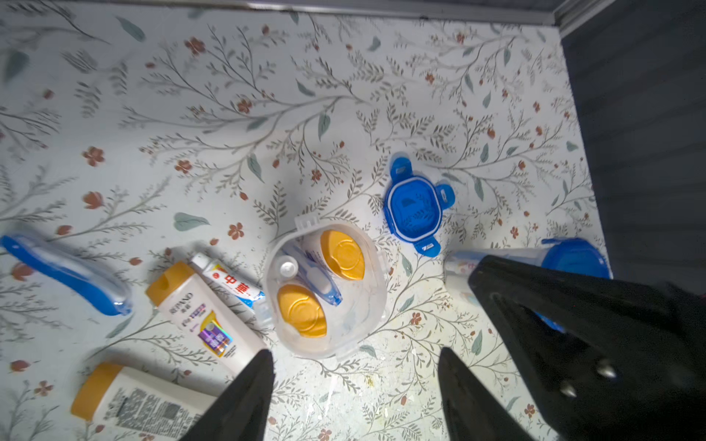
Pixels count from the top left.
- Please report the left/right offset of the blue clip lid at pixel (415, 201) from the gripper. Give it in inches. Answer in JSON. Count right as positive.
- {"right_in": 3.4}
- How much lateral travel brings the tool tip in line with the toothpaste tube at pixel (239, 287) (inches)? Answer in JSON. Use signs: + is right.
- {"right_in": -4.4}
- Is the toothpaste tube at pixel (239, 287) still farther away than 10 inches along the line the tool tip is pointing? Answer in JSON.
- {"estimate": false}
